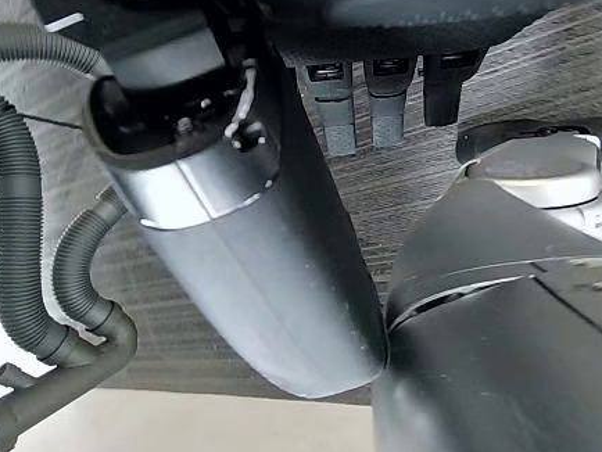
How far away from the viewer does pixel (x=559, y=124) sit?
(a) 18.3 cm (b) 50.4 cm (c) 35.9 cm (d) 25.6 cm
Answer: b
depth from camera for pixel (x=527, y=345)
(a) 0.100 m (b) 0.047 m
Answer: a
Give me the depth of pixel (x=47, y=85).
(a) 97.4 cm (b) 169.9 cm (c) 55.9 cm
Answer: a
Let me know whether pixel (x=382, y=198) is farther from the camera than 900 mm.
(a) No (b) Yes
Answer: a
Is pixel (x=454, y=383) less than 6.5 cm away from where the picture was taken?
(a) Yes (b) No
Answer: b
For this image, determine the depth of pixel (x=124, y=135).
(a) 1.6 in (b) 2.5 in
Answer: b
